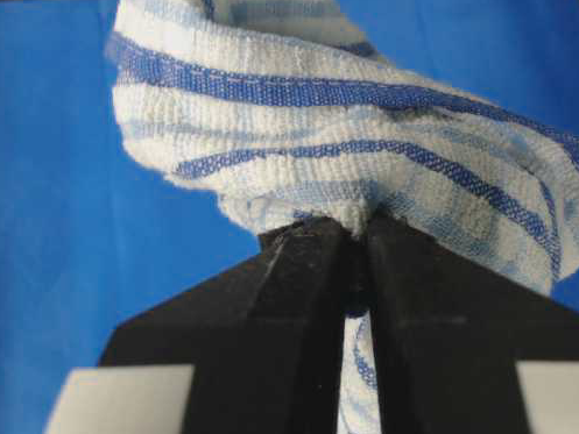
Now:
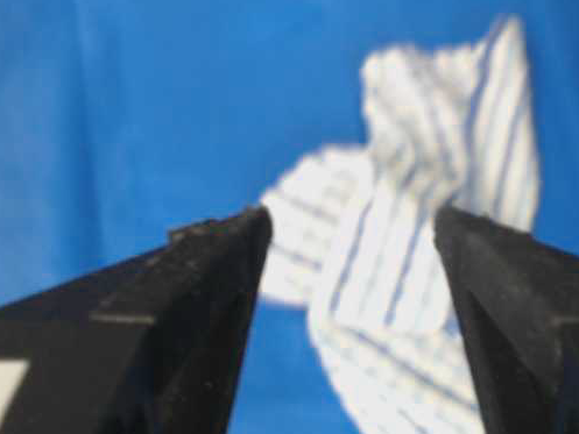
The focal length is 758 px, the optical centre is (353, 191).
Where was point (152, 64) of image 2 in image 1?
[161, 258]
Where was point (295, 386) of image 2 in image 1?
out of view
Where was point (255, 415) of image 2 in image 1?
out of view
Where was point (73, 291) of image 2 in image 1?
on the gripper
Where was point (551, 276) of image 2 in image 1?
on the gripper
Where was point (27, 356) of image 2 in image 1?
on the gripper
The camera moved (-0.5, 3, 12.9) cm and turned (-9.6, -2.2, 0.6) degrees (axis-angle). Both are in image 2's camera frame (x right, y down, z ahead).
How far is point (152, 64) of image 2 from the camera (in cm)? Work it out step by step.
Match in image 1: (161, 258)
Lens distortion: small
Corrected for the turn = (161, 258) rotated by (9.6, 2.2, -0.6) degrees = (192, 132)
Parallax in y = 132 - 64 = 68 px
Pixels from centre = 132 - 191 = -59 px
Depth = (focal length * move down - pixels from centre * move ahead) / parallax = (758 * 3 - (-59) * 12.9) / 68 = (2274 - (-761.1)) / 68 = 3035.1 / 68 = 44.6 cm
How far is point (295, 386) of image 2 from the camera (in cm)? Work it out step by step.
Match in image 1: out of view, so can't triangulate
Estimated depth ~ 38.7 cm
